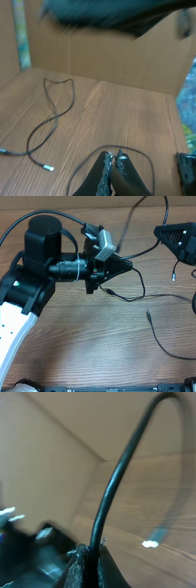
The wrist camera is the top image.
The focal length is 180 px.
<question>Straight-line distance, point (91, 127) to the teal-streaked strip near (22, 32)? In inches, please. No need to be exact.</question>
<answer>23 inches</answer>
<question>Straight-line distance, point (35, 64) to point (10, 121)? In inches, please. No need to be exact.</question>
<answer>16 inches</answer>
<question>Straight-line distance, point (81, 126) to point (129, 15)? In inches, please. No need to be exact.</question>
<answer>23 inches</answer>
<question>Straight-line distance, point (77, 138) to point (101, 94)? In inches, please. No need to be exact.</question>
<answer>11 inches</answer>
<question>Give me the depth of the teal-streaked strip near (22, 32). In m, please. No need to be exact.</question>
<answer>0.88 meters</answer>
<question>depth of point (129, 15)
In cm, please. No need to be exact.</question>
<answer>11 centimeters</answer>
